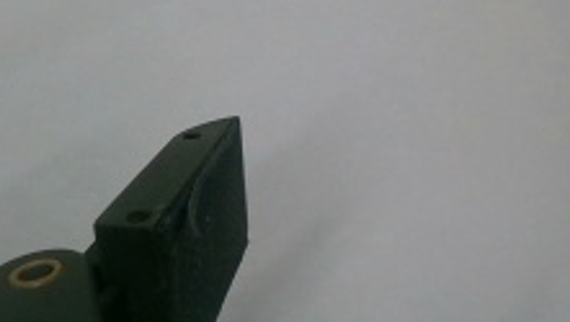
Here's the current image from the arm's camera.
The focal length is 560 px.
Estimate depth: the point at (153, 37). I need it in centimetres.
approximately 18.5 cm

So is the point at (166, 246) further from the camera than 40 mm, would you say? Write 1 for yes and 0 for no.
1

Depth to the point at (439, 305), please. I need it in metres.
approximately 0.163 m

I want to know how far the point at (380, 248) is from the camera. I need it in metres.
approximately 0.168 m

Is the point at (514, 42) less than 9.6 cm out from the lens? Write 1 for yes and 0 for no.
0

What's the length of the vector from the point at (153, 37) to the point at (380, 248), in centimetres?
approximately 9.8 cm

